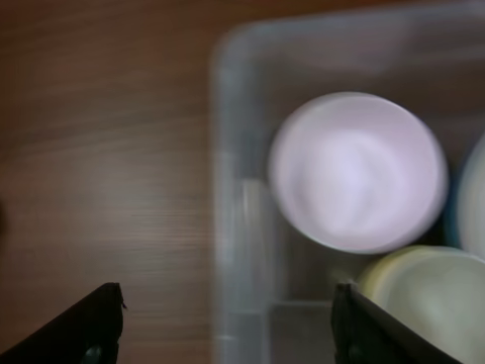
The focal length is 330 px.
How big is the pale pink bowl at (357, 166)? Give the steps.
Physical size ~ 12.7 cm
Edge pixels: (277, 133), (437, 213)
Apparent size = sqrt((437 - 277)**2 + (213 - 133)**2) = 179 px
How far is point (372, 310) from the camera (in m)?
0.074
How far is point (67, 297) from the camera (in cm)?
34.0
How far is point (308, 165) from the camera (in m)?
0.287
